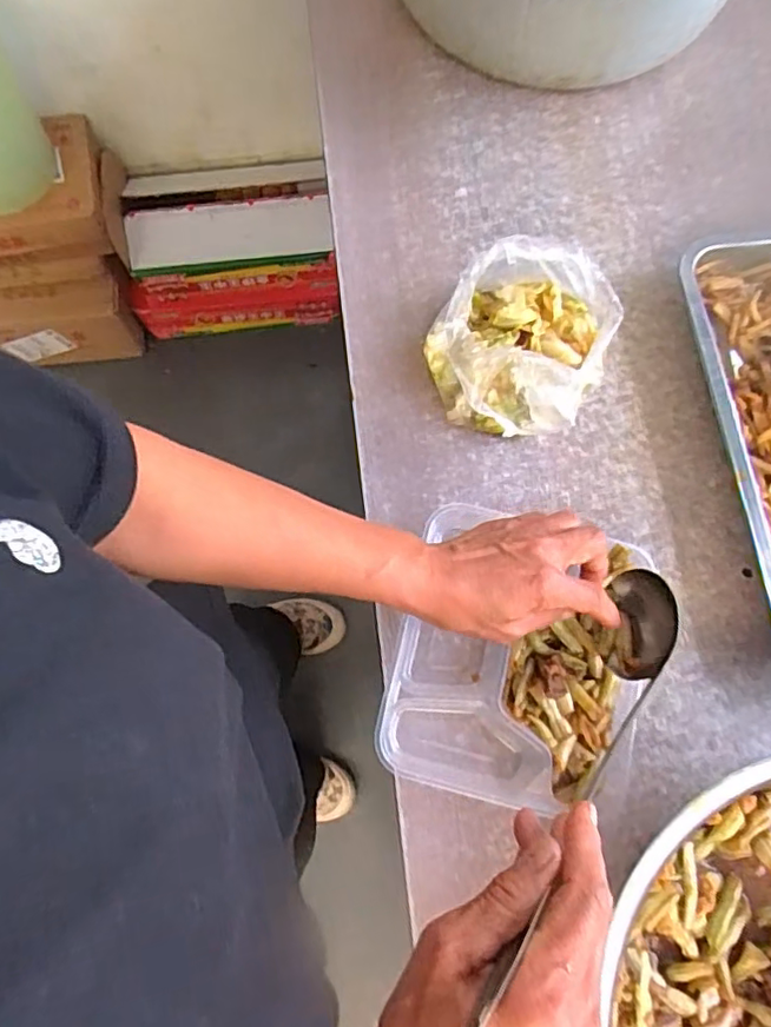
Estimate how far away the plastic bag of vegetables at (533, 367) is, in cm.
55.2
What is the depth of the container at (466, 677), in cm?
50.8
